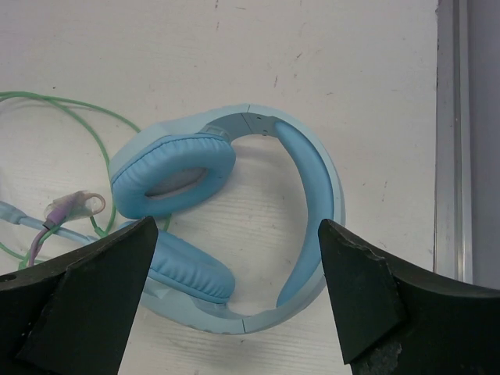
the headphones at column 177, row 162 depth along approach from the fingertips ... 9.2 centimeters
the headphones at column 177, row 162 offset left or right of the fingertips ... 5.3 centimeters to the left
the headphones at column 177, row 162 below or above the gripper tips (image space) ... above
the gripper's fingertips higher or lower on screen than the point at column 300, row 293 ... higher
